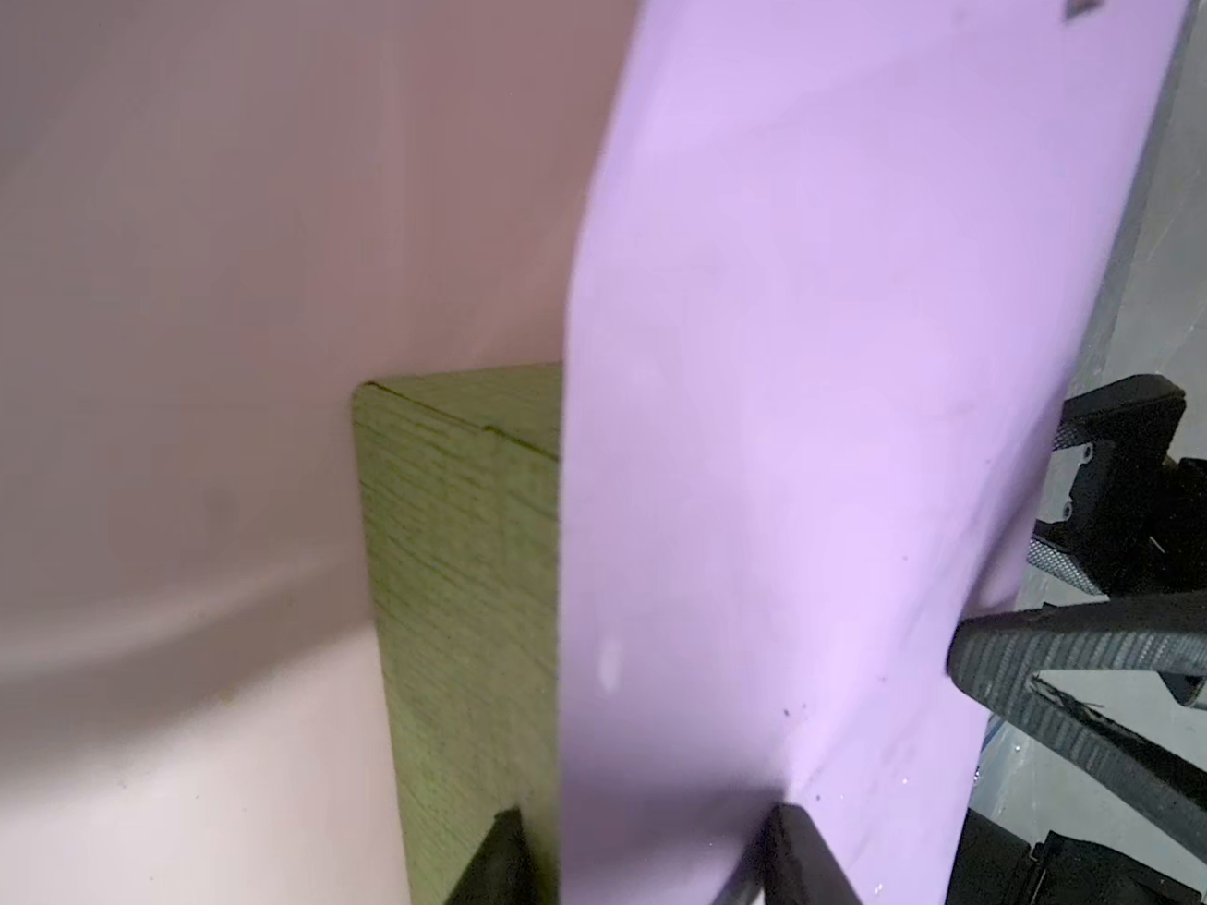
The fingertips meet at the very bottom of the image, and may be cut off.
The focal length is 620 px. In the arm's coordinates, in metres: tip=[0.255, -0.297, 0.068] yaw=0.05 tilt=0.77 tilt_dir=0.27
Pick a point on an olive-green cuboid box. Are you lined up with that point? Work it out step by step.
Olive-green cuboid box: pixel (459, 439)
Going straight down, the gripper lands at: (645, 856)
Gap right in the image ~ -0.017 m
Gap up in the image ~ 0.061 m
Image right, in the arm's axes = (cos(yaw), sin(yaw)) = (cos(0.05), sin(0.05)) = (0.999, 0.050)
Image up, in the arm's axes = (-sin(yaw), cos(yaw)) = (-0.050, 0.999)
Move = gap right * image right + gap up * image up = -0.017 * (0.999, 0.050) + 0.061 * (-0.050, 0.999) = (-0.020, 0.060) m
Goal = tip + move = (0.255, -0.297) + (-0.020, 0.060) = (0.235, -0.237) m
Distance to move = sqrt((-0.020)**2 + 0.060**2) = 0.063 m
Lined up (within 0.02 m)? 0.063 >= 0.02, so no
